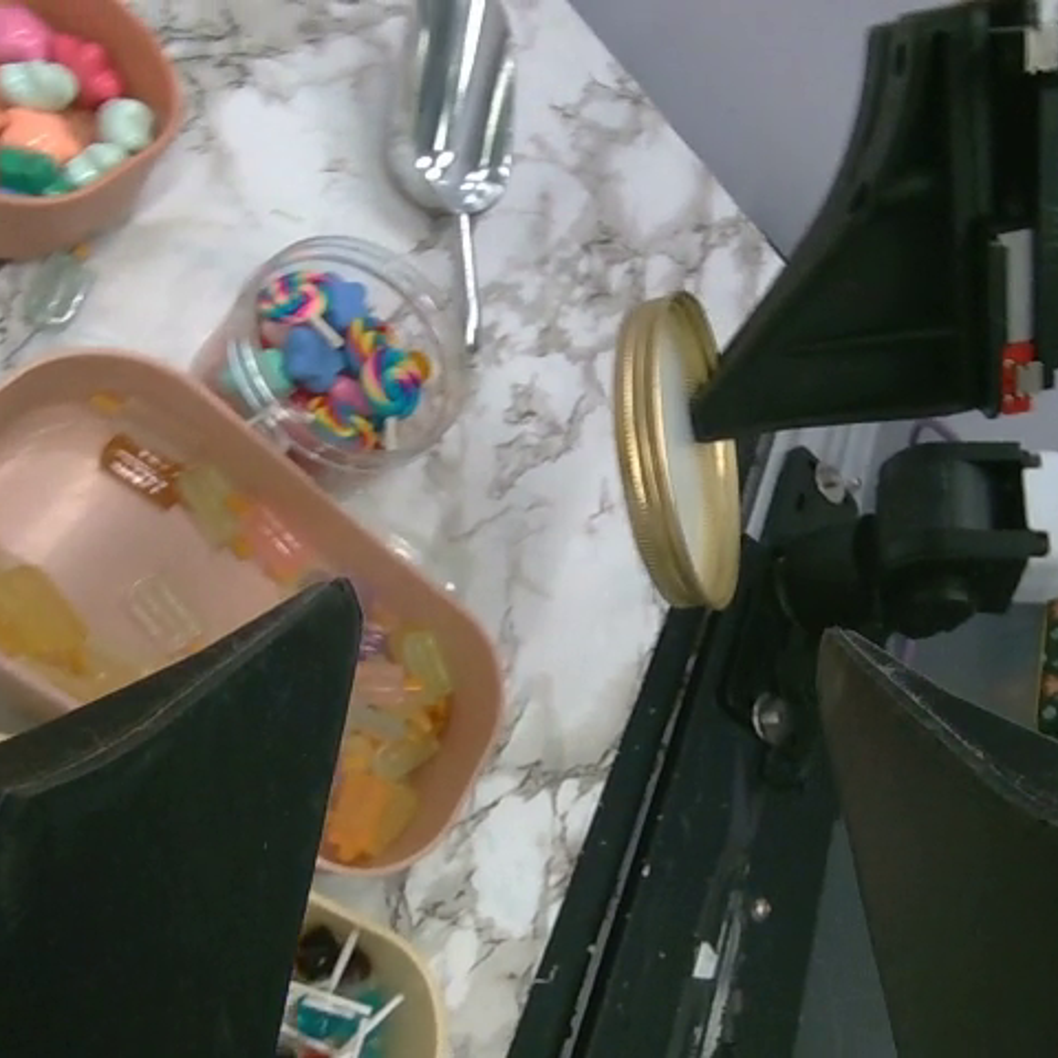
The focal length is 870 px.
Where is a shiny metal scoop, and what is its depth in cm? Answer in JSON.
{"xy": [450, 115], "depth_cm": 39.4}
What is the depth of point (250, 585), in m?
0.306
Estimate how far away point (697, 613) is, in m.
0.469
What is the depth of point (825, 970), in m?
0.457
